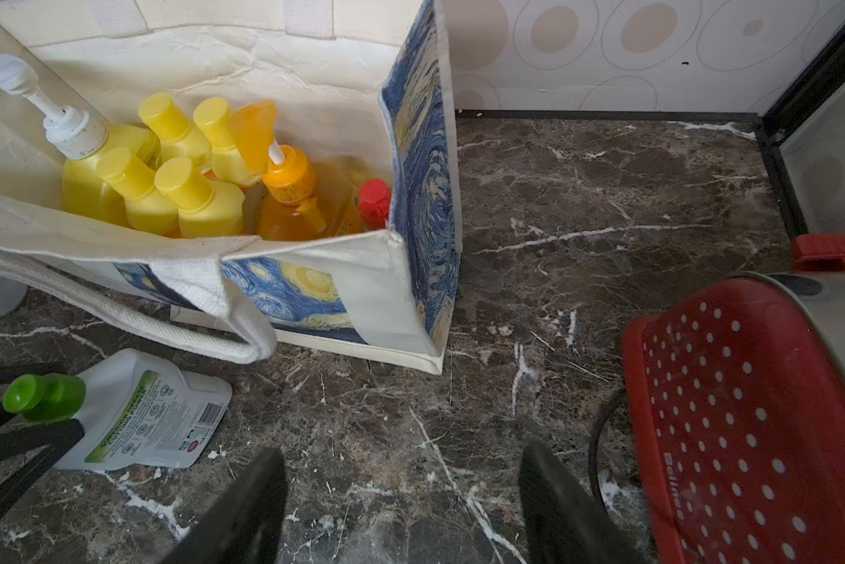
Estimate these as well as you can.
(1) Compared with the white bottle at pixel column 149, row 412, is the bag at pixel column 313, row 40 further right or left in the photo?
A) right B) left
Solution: A
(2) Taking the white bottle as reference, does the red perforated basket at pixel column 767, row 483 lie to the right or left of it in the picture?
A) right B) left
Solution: A
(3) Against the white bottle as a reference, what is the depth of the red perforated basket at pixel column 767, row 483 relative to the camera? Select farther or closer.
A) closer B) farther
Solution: A
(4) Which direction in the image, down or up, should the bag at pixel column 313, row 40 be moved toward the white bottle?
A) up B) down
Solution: B
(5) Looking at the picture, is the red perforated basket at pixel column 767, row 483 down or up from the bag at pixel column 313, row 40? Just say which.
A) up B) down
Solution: B
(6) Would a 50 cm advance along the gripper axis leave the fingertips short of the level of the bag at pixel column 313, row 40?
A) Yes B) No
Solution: B
